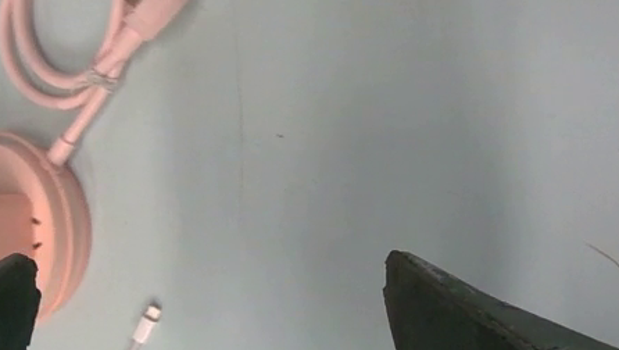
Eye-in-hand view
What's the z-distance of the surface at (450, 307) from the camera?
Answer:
0.113 metres
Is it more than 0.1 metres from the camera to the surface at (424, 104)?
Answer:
yes
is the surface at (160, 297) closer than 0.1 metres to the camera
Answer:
no
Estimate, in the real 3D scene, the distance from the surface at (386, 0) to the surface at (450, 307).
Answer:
0.179 metres
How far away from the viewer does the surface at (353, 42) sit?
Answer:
0.268 metres
